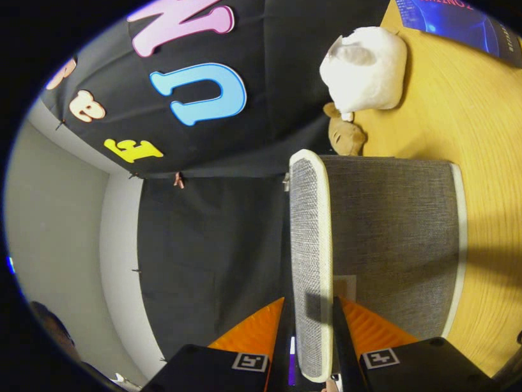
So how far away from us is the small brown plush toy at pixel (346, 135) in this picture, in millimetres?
475

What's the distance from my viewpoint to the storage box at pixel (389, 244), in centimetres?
14.5

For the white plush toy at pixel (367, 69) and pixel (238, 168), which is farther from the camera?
pixel (238, 168)

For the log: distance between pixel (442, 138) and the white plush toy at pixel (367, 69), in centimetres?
14.9

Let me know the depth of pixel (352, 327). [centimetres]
7.8

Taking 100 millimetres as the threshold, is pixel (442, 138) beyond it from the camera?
yes

